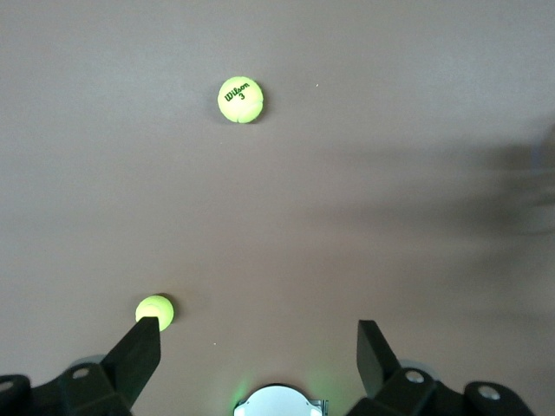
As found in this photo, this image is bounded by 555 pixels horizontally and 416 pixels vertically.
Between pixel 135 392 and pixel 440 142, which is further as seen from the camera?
pixel 440 142

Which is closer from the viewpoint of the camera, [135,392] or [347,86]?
[135,392]

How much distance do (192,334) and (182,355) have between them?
0.187 feet

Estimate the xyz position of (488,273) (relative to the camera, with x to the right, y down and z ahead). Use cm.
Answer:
(39.0, 11.5, 62.4)

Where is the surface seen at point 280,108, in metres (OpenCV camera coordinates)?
(0.001, -0.169, 0.551)

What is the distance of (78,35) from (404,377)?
645 mm

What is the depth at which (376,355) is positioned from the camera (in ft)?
0.395

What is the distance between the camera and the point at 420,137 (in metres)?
0.558

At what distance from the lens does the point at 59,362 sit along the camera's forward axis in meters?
0.702

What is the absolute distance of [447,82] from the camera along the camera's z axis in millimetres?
534

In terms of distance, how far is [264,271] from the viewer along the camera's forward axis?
0.633 meters

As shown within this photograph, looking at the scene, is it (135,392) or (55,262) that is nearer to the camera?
(135,392)

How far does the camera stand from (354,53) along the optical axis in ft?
1.723

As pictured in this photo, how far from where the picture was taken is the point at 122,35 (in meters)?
0.526

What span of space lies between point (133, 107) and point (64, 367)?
0.568 m

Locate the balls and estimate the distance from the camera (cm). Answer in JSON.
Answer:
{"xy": [240, 100], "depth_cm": 49.1}

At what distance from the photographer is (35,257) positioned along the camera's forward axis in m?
0.636

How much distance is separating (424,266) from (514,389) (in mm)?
355
